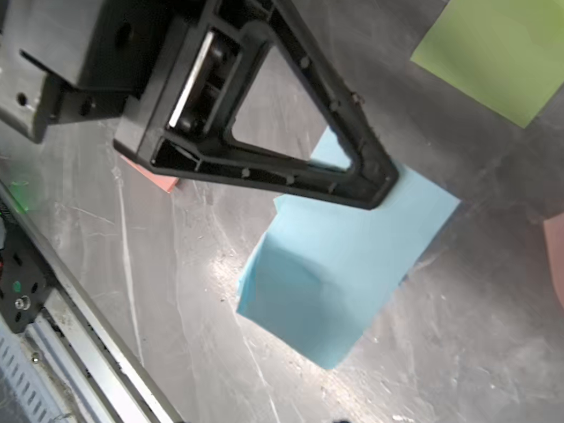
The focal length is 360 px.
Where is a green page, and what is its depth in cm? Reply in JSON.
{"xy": [514, 31], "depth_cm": 19.8}
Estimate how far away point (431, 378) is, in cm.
21.2
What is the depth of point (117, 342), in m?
0.311
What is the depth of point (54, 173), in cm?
35.1
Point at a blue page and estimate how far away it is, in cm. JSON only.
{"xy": [332, 259], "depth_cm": 13.1}
